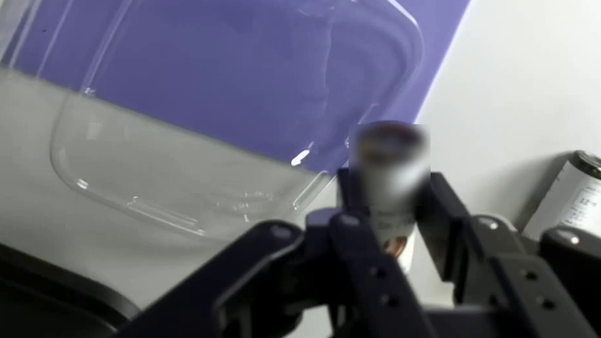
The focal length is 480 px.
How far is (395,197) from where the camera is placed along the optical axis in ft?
0.536

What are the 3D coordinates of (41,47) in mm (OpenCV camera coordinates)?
(-142, -67, 261)

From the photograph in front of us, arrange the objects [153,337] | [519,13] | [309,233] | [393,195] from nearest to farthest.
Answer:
1. [153,337]
2. [309,233]
3. [393,195]
4. [519,13]

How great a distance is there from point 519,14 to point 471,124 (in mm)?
61

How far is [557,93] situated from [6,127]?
0.313 meters

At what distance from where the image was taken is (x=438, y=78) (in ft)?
0.820

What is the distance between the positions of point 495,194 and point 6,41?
280 mm

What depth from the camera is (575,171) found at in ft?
0.823

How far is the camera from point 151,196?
29.9cm

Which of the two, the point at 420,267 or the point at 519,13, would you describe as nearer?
the point at 519,13

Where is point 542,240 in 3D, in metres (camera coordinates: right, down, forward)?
(0.062, 0.018, 0.122)

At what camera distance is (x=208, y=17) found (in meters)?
0.246

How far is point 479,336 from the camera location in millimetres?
90

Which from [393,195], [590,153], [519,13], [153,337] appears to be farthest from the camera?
[590,153]

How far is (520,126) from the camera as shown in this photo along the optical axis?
10.12 inches

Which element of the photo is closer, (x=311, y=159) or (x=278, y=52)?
(x=278, y=52)

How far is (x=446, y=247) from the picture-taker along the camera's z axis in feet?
0.456

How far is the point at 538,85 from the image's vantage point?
0.246 metres

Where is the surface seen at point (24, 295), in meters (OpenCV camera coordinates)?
(-0.183, 0.084, 0.323)

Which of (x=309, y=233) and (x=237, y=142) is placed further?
(x=237, y=142)

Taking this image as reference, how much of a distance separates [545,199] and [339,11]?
0.509ft

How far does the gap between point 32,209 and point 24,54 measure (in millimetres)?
104

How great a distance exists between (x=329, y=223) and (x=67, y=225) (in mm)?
247
